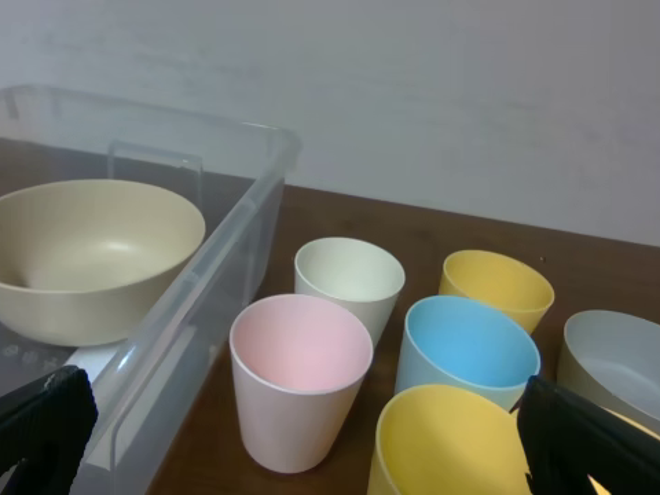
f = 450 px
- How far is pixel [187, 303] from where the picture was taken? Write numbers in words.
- Eight inches.
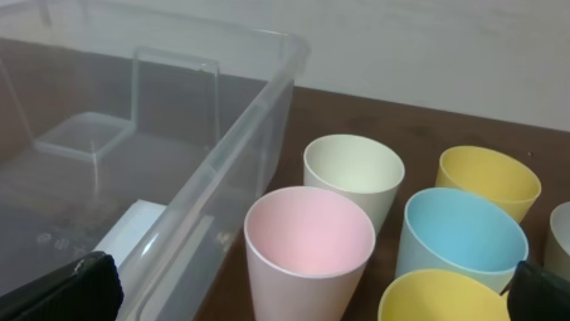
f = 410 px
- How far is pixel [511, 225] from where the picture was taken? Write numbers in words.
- Ten inches.
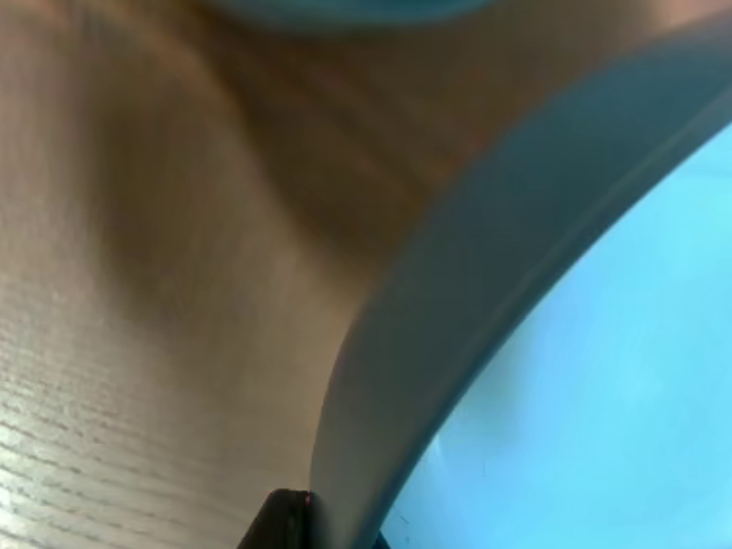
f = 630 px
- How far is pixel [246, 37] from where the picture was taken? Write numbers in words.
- Eight inches.
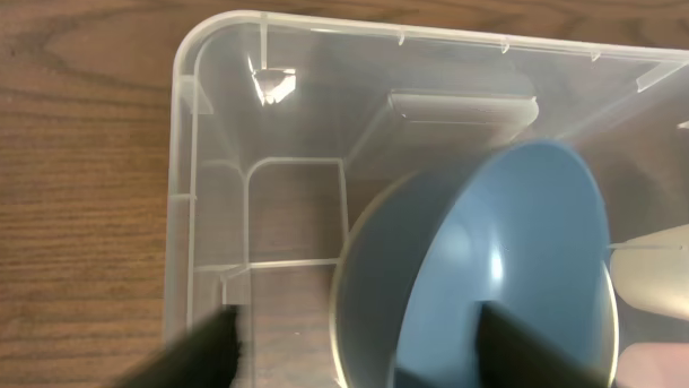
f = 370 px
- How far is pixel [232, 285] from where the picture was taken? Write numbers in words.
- Nine inches.
